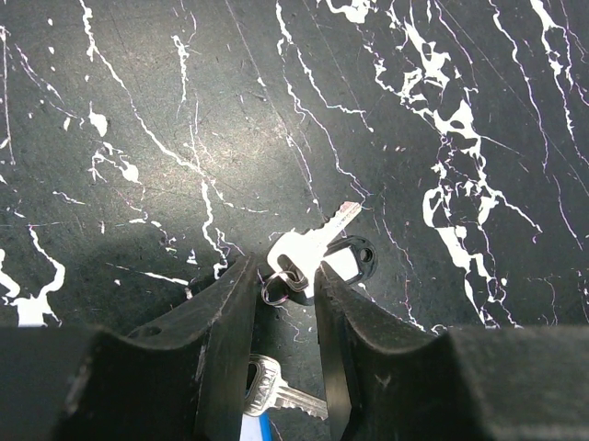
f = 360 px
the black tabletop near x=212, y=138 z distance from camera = 15.3cm.
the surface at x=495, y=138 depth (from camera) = 20.8cm.
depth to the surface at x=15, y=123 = 12.9cm.
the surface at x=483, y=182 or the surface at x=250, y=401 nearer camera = The surface at x=250, y=401.
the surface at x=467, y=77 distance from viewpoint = 20.2cm.
